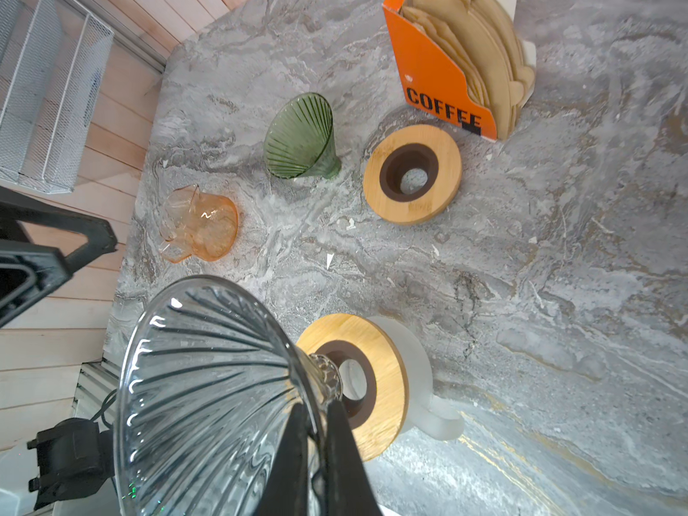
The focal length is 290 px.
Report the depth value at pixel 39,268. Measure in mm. 120 mm
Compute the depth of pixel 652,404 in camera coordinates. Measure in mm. 224 mm
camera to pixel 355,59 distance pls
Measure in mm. 398 mm
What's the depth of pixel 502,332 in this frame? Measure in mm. 269 mm
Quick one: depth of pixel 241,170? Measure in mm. 471 mm
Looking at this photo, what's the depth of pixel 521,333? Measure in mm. 263 mm
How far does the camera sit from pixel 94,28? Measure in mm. 514 mm
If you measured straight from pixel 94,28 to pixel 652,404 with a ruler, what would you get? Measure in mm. 920 mm
